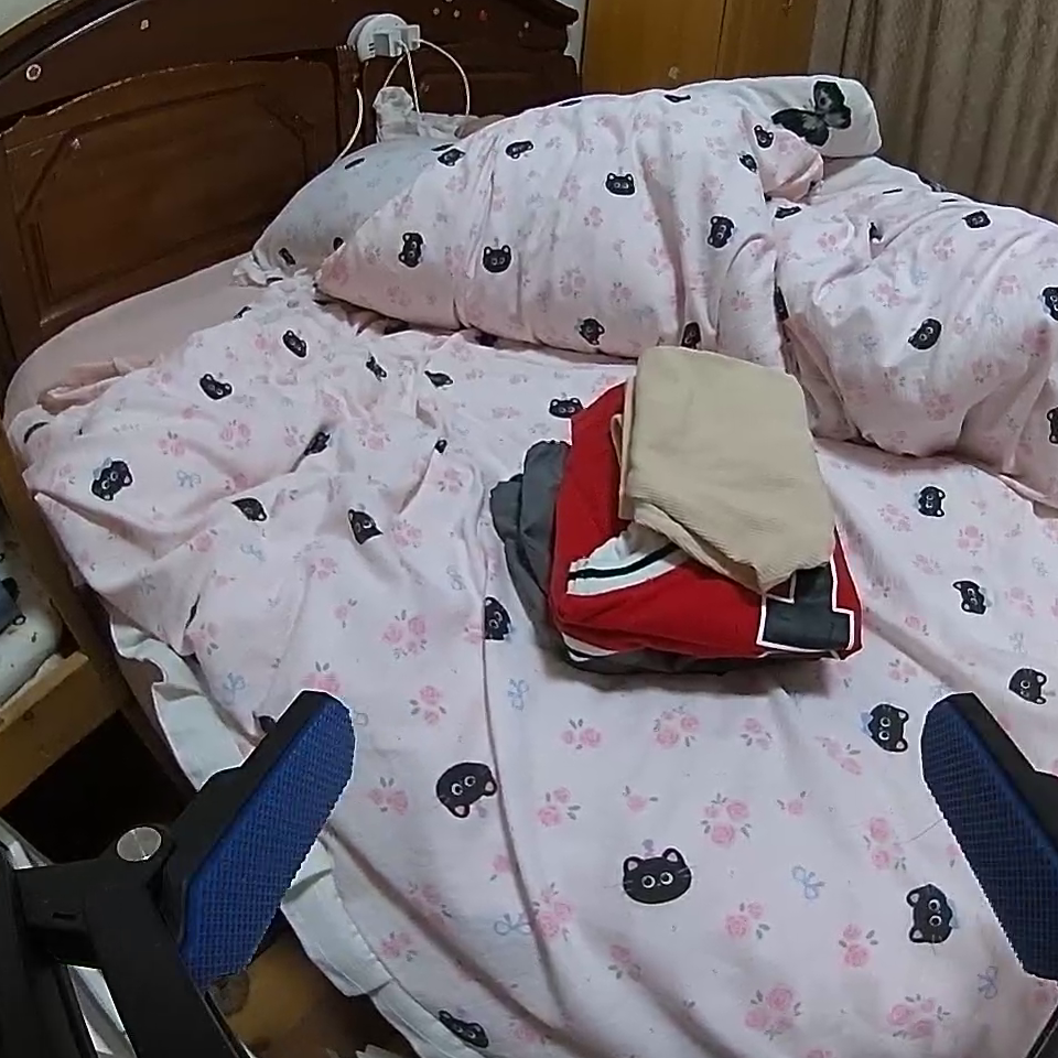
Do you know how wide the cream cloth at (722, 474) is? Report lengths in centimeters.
12.1 cm
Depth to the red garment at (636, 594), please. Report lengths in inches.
13.8 in
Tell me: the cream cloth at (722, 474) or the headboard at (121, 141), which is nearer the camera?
the cream cloth
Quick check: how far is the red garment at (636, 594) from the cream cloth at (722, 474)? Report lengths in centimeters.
8.6 cm
